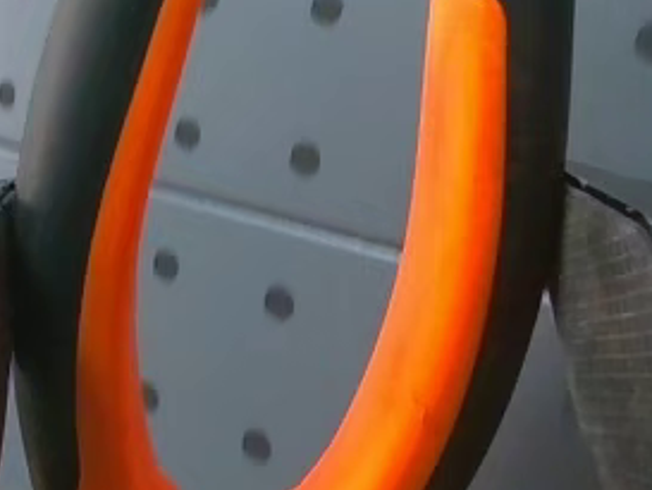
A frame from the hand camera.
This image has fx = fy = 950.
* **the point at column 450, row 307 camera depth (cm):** 8.7
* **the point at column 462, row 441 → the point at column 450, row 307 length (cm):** 1.3
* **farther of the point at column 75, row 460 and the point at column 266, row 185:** point at column 266, row 185
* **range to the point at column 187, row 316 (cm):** 16.4
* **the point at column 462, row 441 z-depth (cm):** 9.1
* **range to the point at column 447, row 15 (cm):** 8.7
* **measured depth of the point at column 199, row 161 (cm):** 15.9
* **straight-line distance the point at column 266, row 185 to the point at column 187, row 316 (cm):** 2.8
